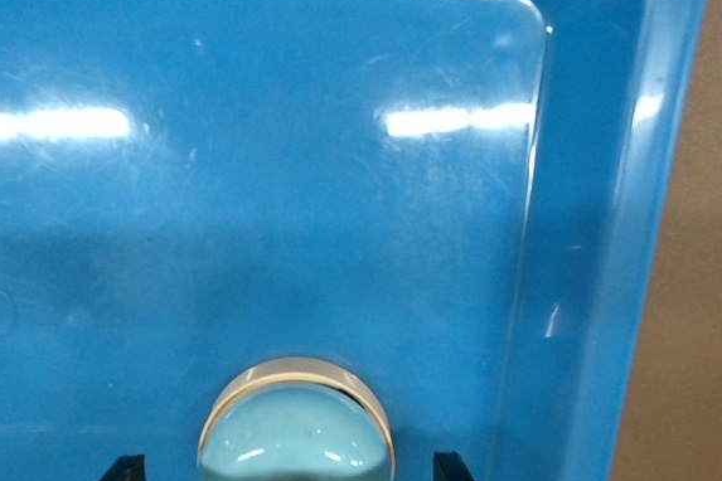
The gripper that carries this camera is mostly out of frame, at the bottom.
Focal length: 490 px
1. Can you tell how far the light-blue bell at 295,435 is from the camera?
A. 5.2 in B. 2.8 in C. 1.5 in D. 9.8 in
A
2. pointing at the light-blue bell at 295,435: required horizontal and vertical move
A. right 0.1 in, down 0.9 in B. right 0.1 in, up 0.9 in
B
